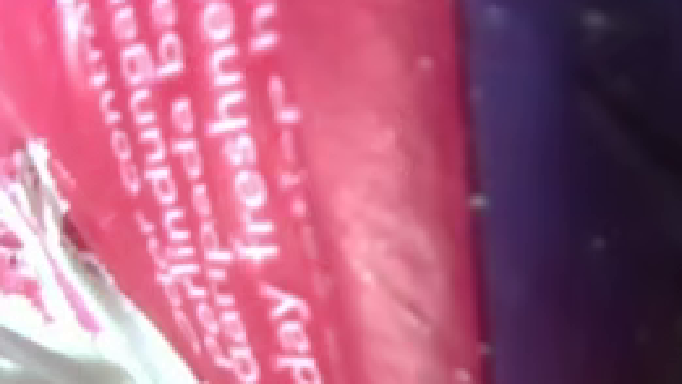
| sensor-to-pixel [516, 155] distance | 5.5 cm |
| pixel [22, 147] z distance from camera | 8.2 cm |
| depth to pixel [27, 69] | 7.8 cm |
